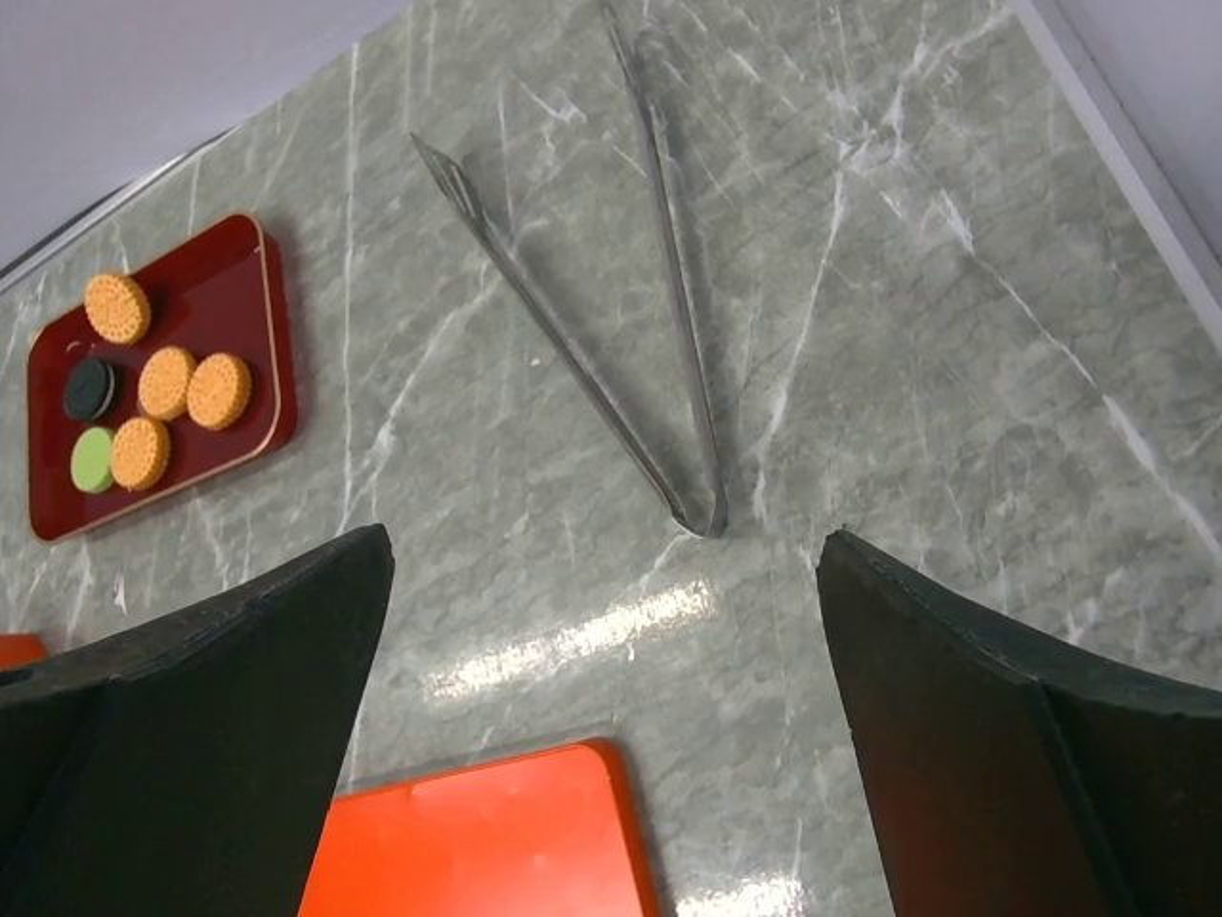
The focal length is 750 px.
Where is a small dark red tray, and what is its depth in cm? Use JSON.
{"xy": [214, 291], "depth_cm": 50.0}
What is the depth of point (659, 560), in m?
0.346
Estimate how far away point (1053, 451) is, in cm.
29.0
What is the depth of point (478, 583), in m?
0.383
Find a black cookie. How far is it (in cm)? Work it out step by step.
Position in the image: (90, 381)
Edges: (79, 421), (99, 359)
Span in the image = √((99 - 79)² + (421 - 359)²) = 65 px
Physical span ≈ 4.5 cm
Distance from the camera = focal length × physical span / span in the image = 750 × 4.5 / 65 = 51.9 cm
